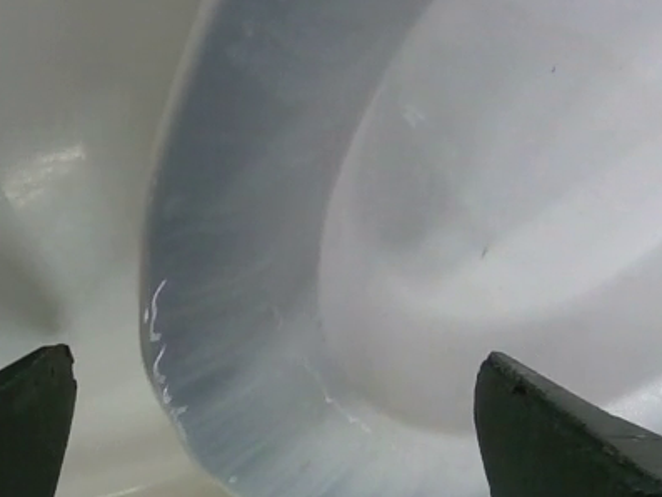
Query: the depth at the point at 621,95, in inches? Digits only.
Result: 6.6
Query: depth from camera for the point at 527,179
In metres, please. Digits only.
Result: 0.172
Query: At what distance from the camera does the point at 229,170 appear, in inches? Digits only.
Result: 3.9
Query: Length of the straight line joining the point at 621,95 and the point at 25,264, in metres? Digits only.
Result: 0.133
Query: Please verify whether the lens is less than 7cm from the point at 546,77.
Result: no
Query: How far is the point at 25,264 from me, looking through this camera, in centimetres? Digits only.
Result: 13.7
